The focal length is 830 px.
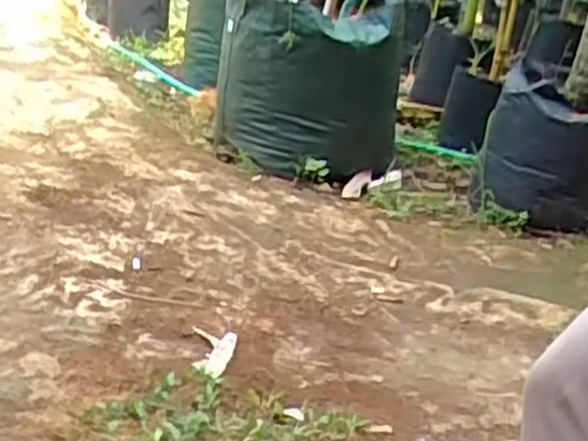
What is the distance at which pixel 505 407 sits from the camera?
1.180 m

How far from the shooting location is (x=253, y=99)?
198.6 cm

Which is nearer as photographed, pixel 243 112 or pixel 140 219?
pixel 140 219

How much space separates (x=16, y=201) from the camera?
161.3 centimetres

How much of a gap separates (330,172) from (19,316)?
2.865 feet

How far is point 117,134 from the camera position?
6.867ft

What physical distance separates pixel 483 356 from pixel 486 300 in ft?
0.610

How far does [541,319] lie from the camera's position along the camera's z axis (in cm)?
144.0

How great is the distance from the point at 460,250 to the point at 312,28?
2.076ft

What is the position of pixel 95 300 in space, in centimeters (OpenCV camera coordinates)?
(-31.4, 12.6, 131.1)

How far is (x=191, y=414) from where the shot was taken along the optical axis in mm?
1035

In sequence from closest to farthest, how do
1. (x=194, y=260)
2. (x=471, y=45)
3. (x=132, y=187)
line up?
(x=194, y=260), (x=132, y=187), (x=471, y=45)

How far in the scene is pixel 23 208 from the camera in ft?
5.221

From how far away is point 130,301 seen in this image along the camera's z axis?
1.309 meters

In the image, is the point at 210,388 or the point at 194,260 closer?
the point at 210,388

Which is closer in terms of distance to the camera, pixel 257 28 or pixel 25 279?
pixel 25 279

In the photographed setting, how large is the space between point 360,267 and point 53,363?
613 mm

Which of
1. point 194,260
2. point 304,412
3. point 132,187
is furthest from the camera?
point 132,187

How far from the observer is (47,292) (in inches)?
51.17

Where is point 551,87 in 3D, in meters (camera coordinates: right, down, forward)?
(0.561, -0.289, 1.816)

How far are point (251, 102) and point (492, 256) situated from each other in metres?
0.698

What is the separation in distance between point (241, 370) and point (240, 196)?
0.651m

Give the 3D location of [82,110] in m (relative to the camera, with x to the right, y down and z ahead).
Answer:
(-0.569, -0.296, 2.233)
